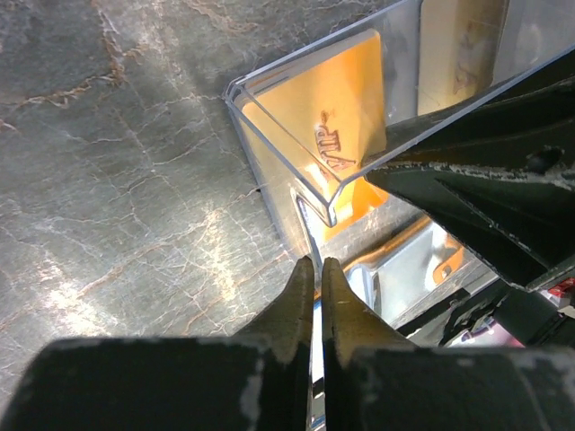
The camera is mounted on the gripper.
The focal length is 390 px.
1. what depth is the spot at [291, 343] at
Reply in plain English.
Its depth is about 2.8 inches.
2. what depth is the spot at [501, 151] at
Reply in plain English.
Its depth is about 4.4 inches.
3. what depth is the spot at [30, 276] at
Reply in plain English.
Its depth is about 5.3 inches.
4. what depth is the spot at [381, 98] at
Reply in plain English.
Its depth is about 6.3 inches.
5. what depth is the spot at [479, 140] at
Reply in plain English.
Its depth is about 4.8 inches.
6. what depth is the spot at [234, 315] at
Reply in plain English.
Its depth is about 8.1 inches.
7. Camera-to-spot at [416, 254] range? Reply in plain English.
Roughly 9.9 inches from the viewpoint.
8. Work out how far the spot at [381, 98] is from the spot at [234, 315]. Reply in plain English.
The distance is about 5.1 inches.
